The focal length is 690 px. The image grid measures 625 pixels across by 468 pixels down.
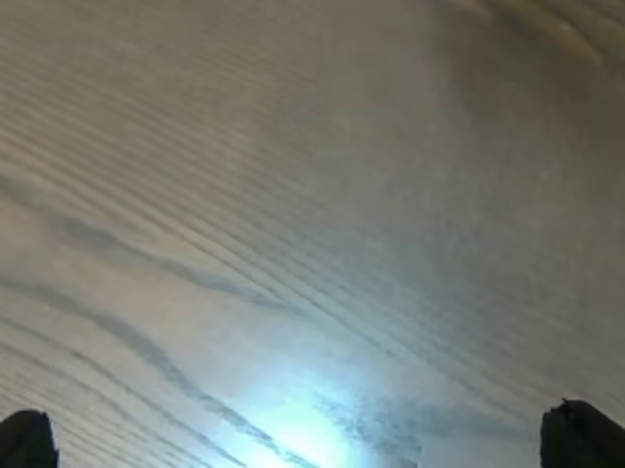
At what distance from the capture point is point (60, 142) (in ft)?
1.261

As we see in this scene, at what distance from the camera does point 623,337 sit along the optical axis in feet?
1.110

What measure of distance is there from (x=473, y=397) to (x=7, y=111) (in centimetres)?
29.9

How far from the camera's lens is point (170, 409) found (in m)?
0.375

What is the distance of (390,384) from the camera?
0.357 meters

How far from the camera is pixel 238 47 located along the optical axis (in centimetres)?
36.8

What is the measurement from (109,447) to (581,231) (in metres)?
0.274

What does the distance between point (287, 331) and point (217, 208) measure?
7.5 centimetres

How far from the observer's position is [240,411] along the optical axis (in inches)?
14.53

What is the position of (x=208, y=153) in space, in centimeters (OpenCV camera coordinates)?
(-5.6, -4.4, 37.1)

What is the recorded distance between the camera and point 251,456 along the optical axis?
1.209 ft

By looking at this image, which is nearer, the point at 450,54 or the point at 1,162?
the point at 450,54

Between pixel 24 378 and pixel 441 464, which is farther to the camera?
pixel 24 378

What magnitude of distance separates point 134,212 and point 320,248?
0.105m

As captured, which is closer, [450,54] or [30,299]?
[450,54]

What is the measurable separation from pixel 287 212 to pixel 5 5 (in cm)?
20.4

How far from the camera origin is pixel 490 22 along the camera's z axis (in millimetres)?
347

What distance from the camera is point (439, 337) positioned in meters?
0.353

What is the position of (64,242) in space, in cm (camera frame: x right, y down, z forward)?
(-13.7, 0.4, 38.4)

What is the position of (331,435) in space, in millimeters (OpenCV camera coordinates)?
(10, 104, 362)
